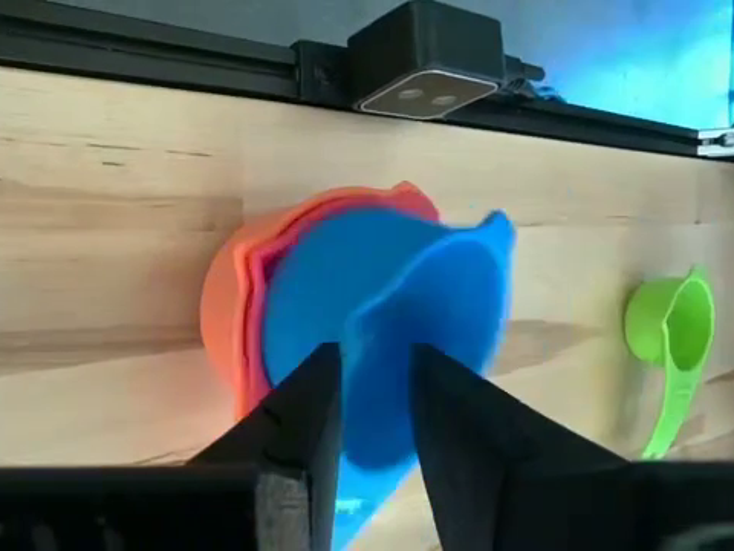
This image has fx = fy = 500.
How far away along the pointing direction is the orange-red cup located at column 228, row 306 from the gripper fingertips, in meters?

0.040 m.

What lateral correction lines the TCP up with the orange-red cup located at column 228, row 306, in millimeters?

41 mm left.

